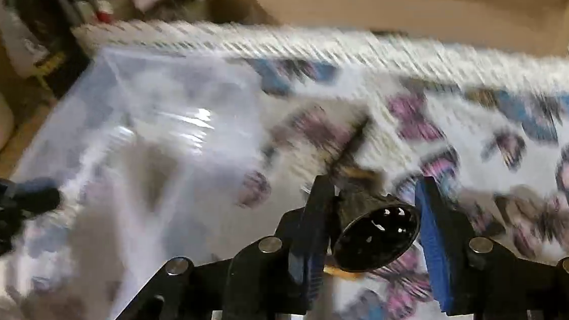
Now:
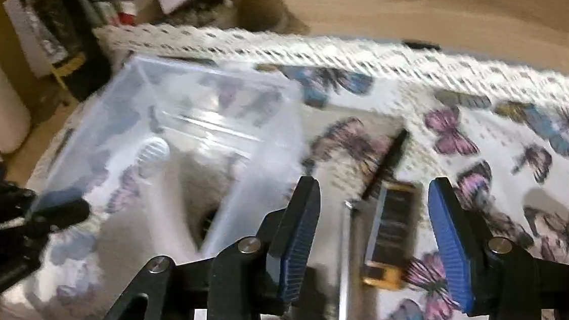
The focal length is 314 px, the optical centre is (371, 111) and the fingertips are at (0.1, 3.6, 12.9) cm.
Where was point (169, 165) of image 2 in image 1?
[135, 155]
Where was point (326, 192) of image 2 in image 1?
[287, 180]
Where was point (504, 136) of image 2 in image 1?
[472, 121]
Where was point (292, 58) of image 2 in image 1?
[259, 50]
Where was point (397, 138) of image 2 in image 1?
[360, 125]
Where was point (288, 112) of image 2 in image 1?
[252, 102]
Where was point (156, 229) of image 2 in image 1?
[122, 218]
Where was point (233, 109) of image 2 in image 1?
[200, 101]
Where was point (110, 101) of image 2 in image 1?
[82, 95]
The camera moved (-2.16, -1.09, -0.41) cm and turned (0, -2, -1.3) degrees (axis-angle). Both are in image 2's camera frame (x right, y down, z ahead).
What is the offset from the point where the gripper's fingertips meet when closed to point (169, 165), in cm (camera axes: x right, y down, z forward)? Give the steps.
In image 1: (135, 155)
Lens distortion: too large to triangulate
Depth ≈ 18.4 cm
Right of the camera ≈ -14.2 cm
Down from the camera ≈ 3.8 cm
Offset = (right, down, depth) - fingertips = (-14.2, 3.8, 18.4) - (0.1, 3.6, 12.9) = (-14.3, 0.2, 5.5) cm
Would the fingertips close on that exact spot? no
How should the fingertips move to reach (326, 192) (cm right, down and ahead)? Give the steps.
In image 1: (287, 180)
Lens distortion: too large to triangulate
Depth ≈ 21.8 cm
Right of the camera ≈ -3.2 cm
Down from the camera ≈ 5.8 cm
Offset = (right, down, depth) - fingertips = (-3.2, 5.8, 21.8) - (0.1, 3.6, 12.9) = (-3.3, 2.2, 8.9) cm
Would the fingertips close on that exact spot? no
